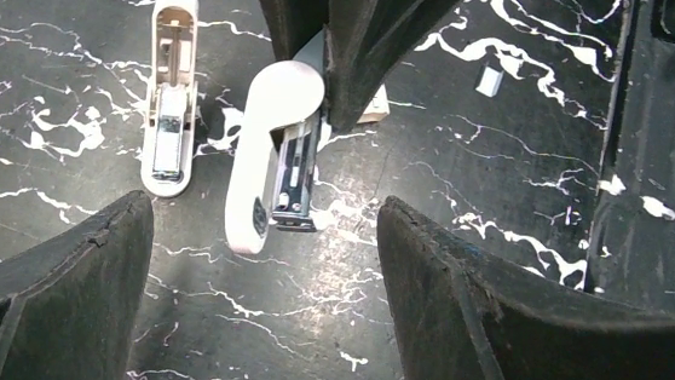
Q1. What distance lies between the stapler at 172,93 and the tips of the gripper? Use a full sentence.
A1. The gap between the jaw tips and the stapler at 172,93 is about 15.8 centimetres.

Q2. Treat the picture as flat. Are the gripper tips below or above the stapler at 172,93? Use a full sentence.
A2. The gripper tips appear below the stapler at 172,93 in the picture.

